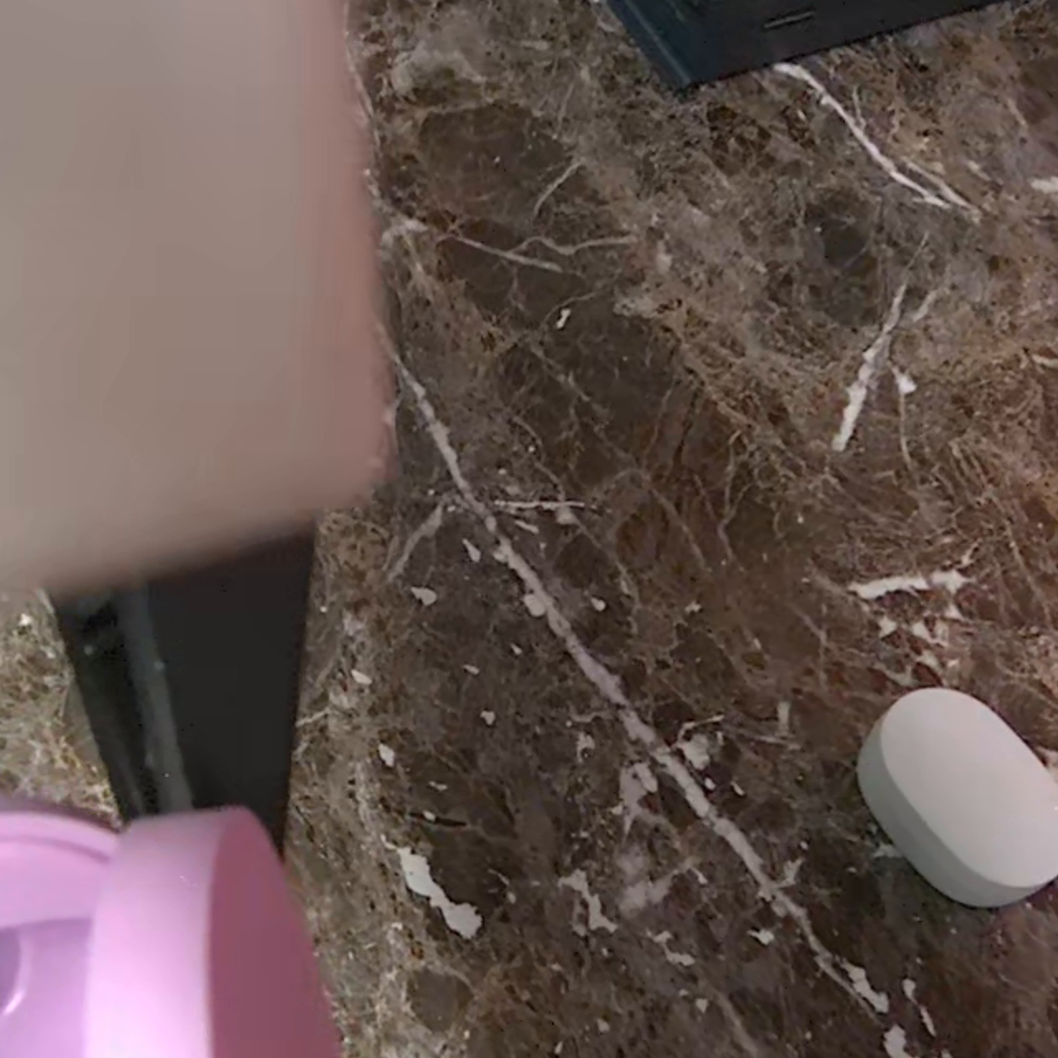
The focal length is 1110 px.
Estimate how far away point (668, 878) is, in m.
0.323
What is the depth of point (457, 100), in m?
0.471
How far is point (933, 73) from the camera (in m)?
0.484
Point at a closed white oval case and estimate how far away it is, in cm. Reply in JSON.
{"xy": [967, 795], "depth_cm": 30.9}
